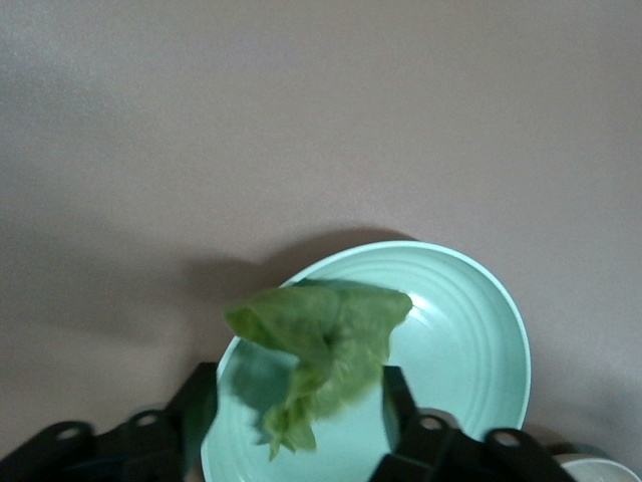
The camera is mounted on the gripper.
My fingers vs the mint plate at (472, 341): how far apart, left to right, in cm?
10.0 cm right

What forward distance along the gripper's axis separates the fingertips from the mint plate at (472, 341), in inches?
~2.8 in

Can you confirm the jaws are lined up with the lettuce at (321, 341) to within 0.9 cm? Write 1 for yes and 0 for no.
0

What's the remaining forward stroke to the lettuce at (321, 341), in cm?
~0.9 cm

